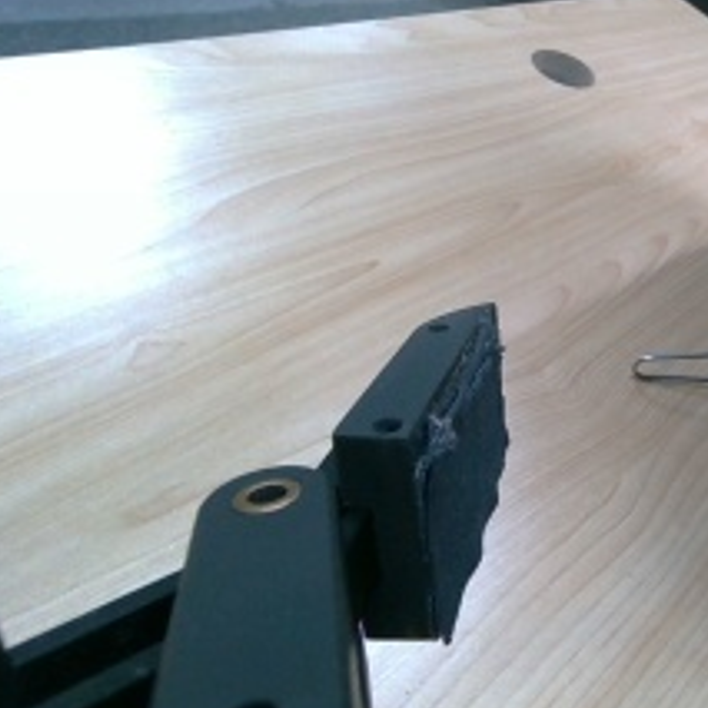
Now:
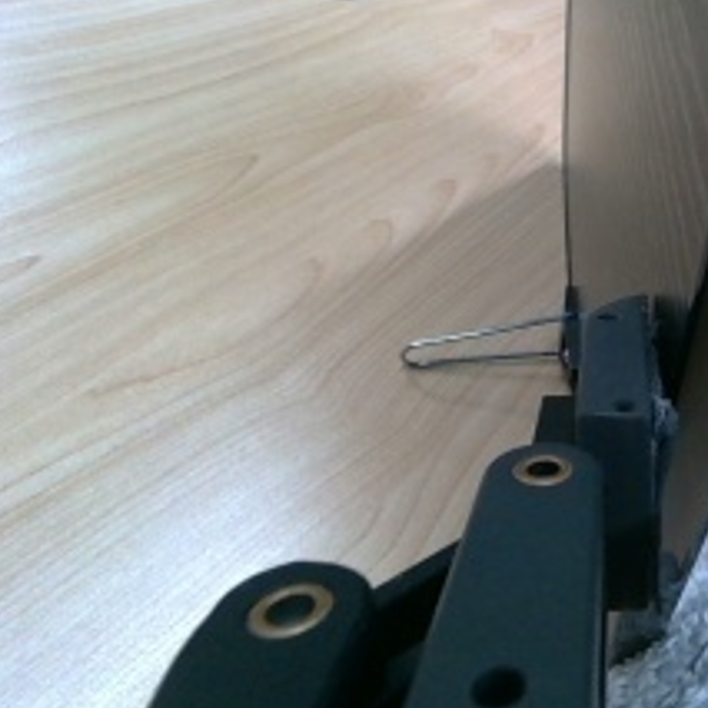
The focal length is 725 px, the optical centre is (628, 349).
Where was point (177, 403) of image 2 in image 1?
hidden
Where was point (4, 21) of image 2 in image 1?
[351, 94]
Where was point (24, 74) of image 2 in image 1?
[364, 132]
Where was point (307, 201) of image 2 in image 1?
[557, 240]
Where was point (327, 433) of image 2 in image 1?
[577, 419]
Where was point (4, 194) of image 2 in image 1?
[354, 215]
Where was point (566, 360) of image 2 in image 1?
out of view
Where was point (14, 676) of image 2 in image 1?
hidden
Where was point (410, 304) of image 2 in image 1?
[636, 328]
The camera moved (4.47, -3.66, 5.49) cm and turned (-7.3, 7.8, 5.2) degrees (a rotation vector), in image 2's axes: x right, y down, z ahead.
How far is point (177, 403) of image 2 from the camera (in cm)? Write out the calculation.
In image 1: hidden, so can't triangulate
Estimated depth ≈ 24.7 cm
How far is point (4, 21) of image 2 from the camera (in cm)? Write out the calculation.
In image 1: (351, 94)
Lens distortion: small
With the camera's turn undone = (351, 94) rotated by (7.3, -7.8, -5.2) degrees = (181, -3)
Parallax in x = 181 - 4 = 177 px
Pixels from centre = 181 - 628 = -447 px
Depth = (focal length × move right - pixels from centre × move ahead) / parallax = (725 × 4.47 - (-447) × 5.49) / 177 = (3240.75 - (-2454.03)) / 177 = 5694.78 / 177 = 32.2 cm
